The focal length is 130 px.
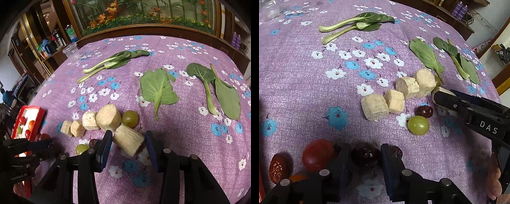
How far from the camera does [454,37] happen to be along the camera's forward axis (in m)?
0.458

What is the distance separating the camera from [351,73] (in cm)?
17.9

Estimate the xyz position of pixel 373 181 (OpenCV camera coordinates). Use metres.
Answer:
(-0.009, 0.082, 0.119)

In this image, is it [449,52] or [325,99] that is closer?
[325,99]

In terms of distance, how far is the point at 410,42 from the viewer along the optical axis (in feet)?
0.894

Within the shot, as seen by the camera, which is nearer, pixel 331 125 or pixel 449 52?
pixel 331 125

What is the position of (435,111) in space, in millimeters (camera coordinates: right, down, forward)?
(80, 13, 196)

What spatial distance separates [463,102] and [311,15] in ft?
1.184

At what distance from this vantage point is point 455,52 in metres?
0.331

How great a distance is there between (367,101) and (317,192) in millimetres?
104

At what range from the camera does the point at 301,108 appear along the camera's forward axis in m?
0.131

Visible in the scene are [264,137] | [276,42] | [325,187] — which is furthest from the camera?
[276,42]

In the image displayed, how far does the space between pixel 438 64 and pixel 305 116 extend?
26.3 cm

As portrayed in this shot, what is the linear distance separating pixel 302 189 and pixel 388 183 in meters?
0.053

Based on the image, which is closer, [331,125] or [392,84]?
[331,125]

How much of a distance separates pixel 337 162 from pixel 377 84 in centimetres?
12.1

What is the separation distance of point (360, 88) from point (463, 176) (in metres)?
0.206

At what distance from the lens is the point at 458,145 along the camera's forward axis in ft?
0.594

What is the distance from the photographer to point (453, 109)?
155 mm

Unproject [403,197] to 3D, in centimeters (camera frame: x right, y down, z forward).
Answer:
(1.3, 5.5, 6.2)

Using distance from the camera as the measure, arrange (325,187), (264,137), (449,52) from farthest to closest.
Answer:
1. (449,52)
2. (264,137)
3. (325,187)

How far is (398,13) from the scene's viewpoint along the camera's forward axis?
385 mm

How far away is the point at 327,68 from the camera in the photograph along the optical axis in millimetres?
171
